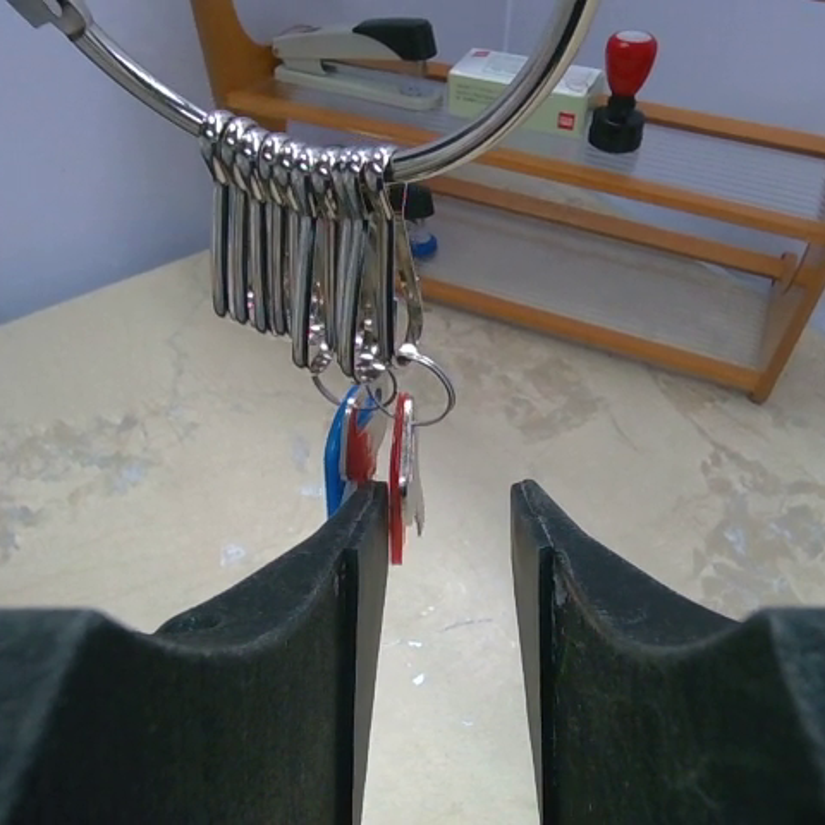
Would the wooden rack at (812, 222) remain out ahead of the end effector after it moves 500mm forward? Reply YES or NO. NO
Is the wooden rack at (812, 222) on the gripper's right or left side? right
